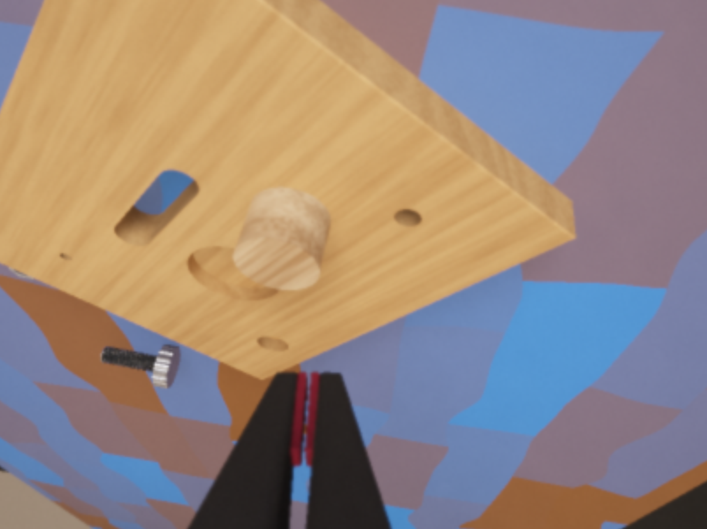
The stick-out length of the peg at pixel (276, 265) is 17 millimetres.
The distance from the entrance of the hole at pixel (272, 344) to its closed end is 5 millimetres.
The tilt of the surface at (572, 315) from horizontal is 0 degrees.
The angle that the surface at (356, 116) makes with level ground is 0 degrees.
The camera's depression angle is 34 degrees.
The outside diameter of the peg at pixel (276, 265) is 23 millimetres.
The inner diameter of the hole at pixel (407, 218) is 7 millimetres.
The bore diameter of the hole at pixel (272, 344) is 12 millimetres.
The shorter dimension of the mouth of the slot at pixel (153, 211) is 11 millimetres.
